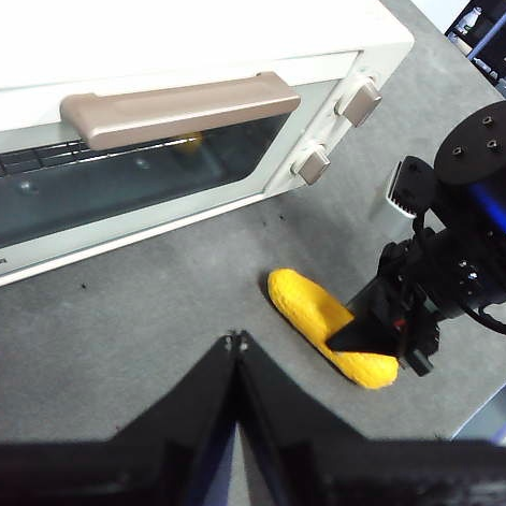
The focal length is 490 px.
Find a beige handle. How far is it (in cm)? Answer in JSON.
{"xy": [110, 121], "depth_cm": 21.7}
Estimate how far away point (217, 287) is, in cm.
42.9
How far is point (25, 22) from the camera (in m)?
0.216
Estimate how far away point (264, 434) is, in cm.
8.2
